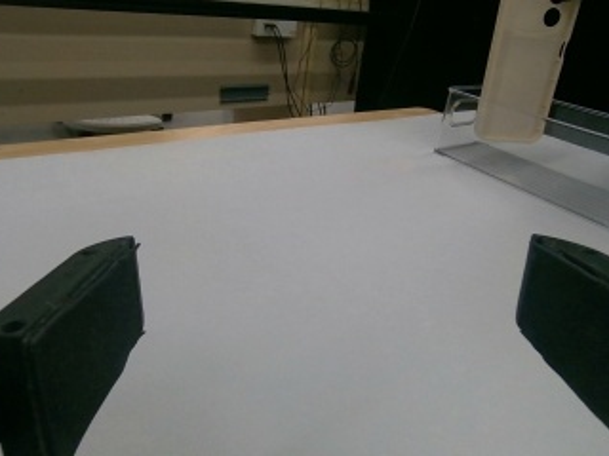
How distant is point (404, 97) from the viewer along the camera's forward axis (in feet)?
4.715

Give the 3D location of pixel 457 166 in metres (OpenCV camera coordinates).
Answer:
(0.168, -0.068, 0.463)

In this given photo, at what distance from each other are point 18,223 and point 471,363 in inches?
11.36

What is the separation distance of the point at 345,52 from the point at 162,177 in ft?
5.189

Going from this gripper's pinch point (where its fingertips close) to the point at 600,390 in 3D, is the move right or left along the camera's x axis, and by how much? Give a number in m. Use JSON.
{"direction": "right", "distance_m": 0.050}

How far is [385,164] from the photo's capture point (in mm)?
442

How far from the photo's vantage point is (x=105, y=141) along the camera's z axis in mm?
458

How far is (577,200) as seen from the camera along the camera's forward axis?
0.409m

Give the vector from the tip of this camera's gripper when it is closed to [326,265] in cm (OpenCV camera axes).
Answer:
(1.0, 1.7, 15.5)

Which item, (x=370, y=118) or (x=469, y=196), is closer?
(x=469, y=196)

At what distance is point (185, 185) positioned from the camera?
343 mm

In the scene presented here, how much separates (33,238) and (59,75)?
3.963 feet

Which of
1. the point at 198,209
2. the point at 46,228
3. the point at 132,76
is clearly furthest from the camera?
the point at 132,76

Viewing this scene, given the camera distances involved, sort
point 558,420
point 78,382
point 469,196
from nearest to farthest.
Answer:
1. point 78,382
2. point 558,420
3. point 469,196

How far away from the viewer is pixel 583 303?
0.264 feet

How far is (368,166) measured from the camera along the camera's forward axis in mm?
429

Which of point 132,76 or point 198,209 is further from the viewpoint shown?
point 132,76

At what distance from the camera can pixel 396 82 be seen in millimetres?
1449

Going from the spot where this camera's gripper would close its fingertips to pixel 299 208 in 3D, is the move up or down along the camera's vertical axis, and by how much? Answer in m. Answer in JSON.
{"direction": "up", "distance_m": 0.023}

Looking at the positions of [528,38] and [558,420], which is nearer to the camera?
[558,420]

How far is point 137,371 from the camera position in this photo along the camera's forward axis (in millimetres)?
180

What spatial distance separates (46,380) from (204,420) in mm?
120

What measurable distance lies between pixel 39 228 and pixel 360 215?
231 mm

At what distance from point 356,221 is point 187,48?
1.296 metres

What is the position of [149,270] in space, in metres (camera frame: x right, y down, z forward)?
(-0.092, 0.025, 0.241)

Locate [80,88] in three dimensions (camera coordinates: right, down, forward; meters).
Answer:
(-0.703, -0.440, 1.259)

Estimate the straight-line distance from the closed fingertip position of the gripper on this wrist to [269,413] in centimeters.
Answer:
9.2
